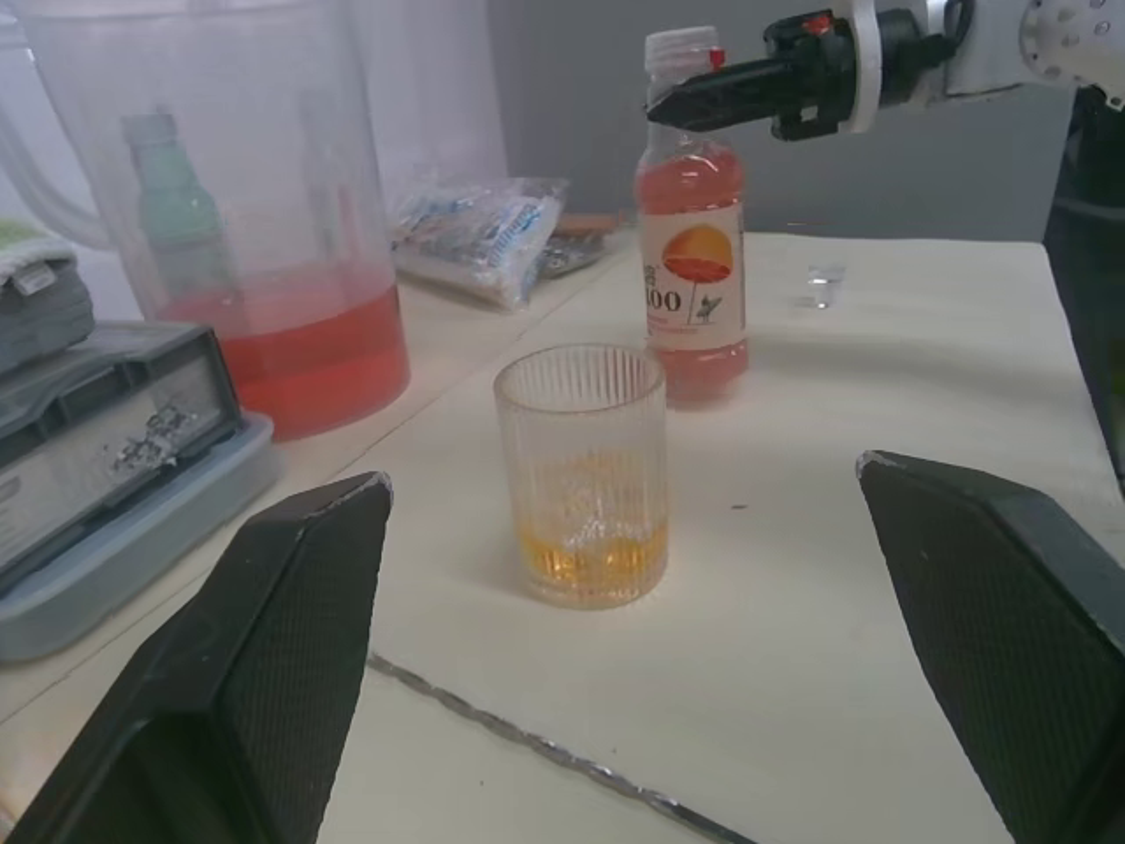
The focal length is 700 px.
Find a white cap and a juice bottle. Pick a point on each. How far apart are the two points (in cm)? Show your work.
White cap: pixel (677, 48), depth ~ 37.5 cm
Juice bottle: pixel (689, 174), depth ~ 38.4 cm
Offset in the image plane ~ 6.7 cm
Depth offset = 38.4 - 37.5 = 0.9 cm
Distance = sqrt(offset in the image plane**2 + depth offset**2) = sqrt(6.7**2 + 0.9**2) = 6.8 cm
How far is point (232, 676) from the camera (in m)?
0.057
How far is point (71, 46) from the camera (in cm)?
34.1
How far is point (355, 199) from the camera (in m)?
0.432
